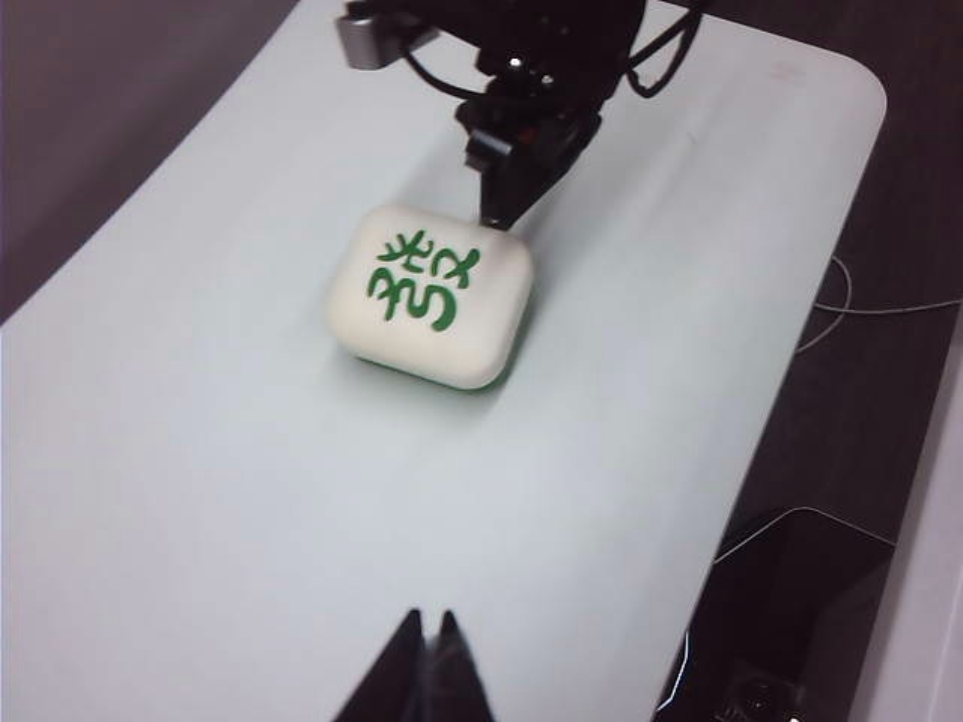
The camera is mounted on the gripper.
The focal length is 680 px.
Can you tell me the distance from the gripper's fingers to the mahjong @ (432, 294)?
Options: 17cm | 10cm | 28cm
28cm
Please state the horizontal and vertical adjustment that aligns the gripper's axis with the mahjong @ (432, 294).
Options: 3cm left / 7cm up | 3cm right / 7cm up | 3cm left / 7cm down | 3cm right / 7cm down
3cm left / 7cm down
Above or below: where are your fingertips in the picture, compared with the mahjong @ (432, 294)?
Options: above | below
below
